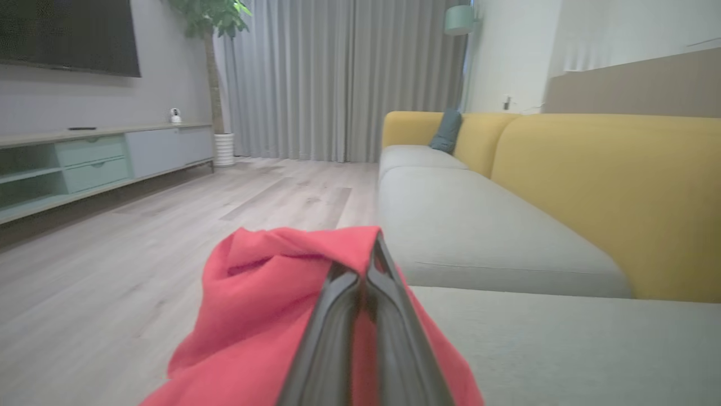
Input: So how far away from us is pixel (568, 95) in this picture?
A: 279.7 cm
B: 99.4 cm
C: 140.3 cm
D: 198.1 cm
Output: C
Input: Estimate depth: pixel (105, 320).
A: 85.0 cm
B: 58.1 cm
Output: A
Input: depth from camera for pixel (643, 22)
A: 65.3 cm
B: 123.5 cm
Output: B
Input: How much extra distance from the camera does pixel (85, 351) have compared with pixel (642, 255)?
A: 6.5 cm
B: 11.7 cm
Output: B
